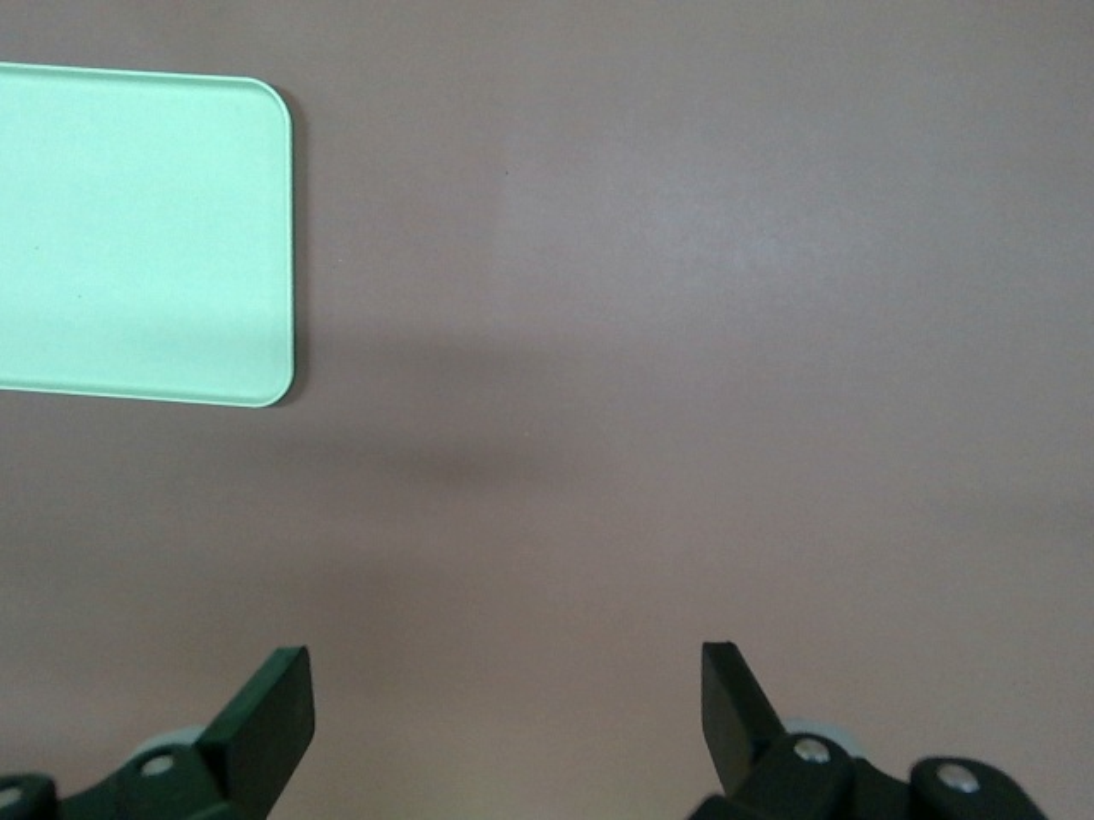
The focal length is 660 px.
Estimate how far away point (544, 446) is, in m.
0.575
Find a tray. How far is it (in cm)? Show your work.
Pixel: (146, 183)
Edges: (146, 74), (146, 398)
Apparent size = 398 - 74 = 324 px
Real size ≈ 26.7 cm
Depth = focal length * real size / apparent size = 660 * 26.7 / 324 = 54.4 cm
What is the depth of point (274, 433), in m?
0.584
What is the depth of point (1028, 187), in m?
0.514
